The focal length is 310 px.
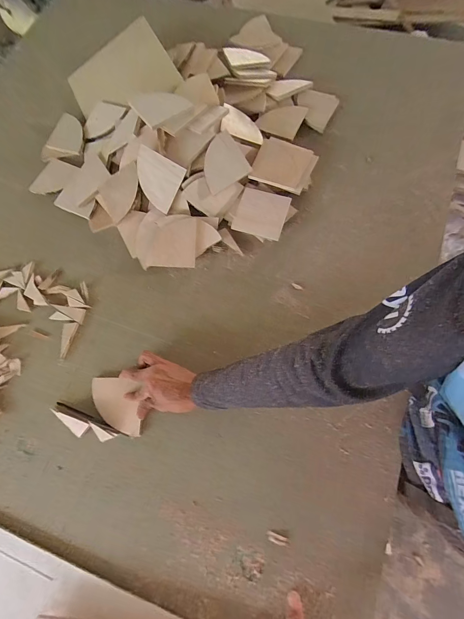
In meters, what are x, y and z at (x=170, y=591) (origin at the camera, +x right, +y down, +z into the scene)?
(-0.094, 0.432, 0.481)

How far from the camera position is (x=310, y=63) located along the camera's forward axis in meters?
0.676

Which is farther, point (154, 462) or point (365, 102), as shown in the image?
point (365, 102)

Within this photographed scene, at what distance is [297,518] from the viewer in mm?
504

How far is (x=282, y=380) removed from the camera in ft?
1.322

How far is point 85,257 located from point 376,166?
2.229 feet

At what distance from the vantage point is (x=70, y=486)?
0.534m

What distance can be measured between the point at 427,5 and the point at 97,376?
163.5cm

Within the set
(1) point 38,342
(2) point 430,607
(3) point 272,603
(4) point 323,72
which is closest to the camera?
(3) point 272,603

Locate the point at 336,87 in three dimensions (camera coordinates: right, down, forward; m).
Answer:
(0.247, -0.523, 0.738)

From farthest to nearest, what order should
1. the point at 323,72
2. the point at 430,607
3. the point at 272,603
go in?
the point at 430,607 → the point at 323,72 → the point at 272,603

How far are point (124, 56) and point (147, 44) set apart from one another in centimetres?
6.1

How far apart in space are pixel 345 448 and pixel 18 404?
59.0 cm

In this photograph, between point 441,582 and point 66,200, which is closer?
point 66,200

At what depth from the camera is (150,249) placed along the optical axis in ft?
2.074

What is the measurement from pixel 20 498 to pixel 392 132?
1079 millimetres

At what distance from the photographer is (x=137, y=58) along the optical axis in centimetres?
71.3

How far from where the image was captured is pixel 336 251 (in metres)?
0.643

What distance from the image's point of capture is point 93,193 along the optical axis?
0.667 m

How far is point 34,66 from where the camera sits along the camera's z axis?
2.953 feet

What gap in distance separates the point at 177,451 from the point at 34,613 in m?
0.296

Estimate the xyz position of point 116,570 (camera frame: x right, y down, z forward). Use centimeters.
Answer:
(-18.1, 40.9, 49.1)
